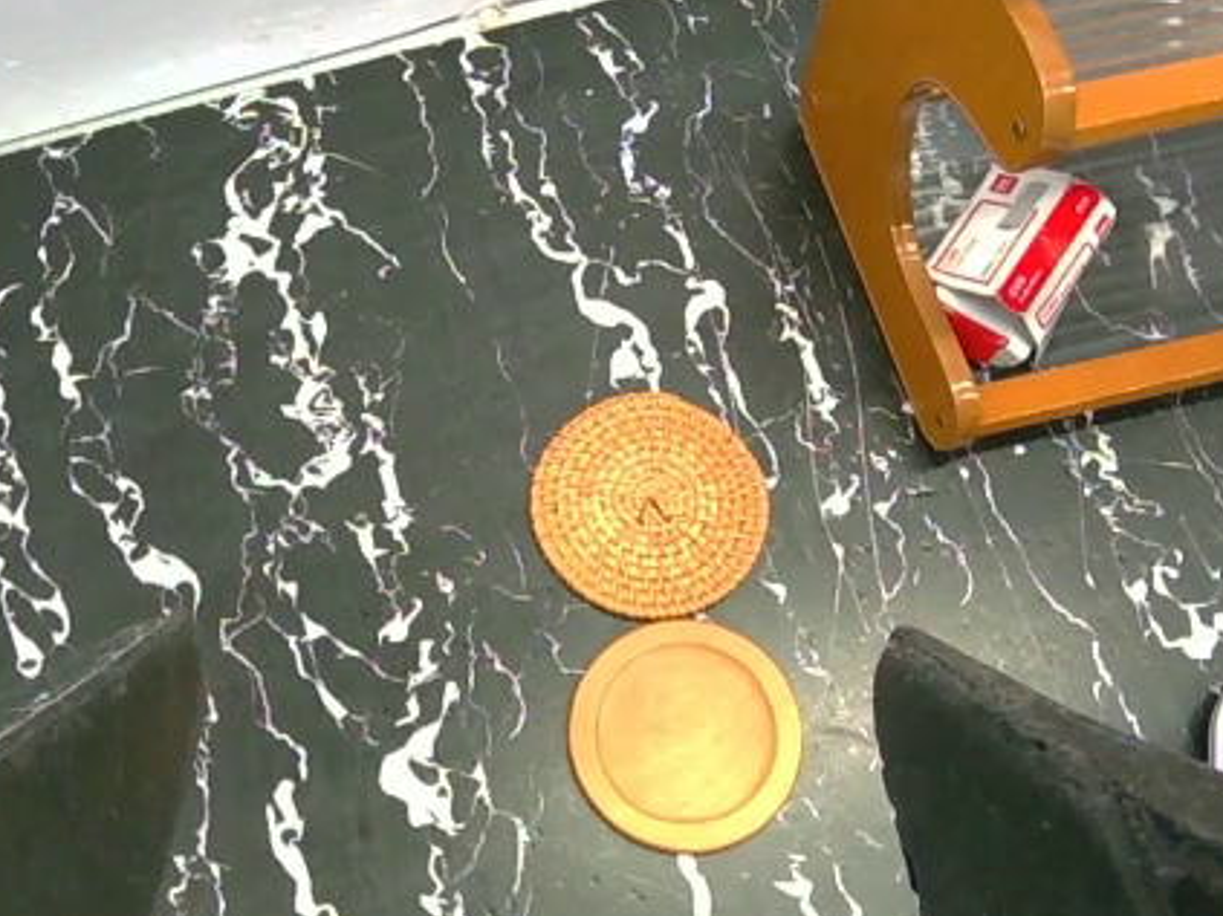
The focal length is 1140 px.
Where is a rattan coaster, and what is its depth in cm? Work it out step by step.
Pixel: (646, 498)
Opposite edges: (533, 505), (767, 505)
Apparent span = 767 − 533 = 234 px
Physical span ≈ 9.7 cm
Distance = focal length × physical span / apparent span = 1140 × 9.7 / 234 = 47.3 cm
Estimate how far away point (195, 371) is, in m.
0.503
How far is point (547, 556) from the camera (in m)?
0.465
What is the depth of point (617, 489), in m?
0.474
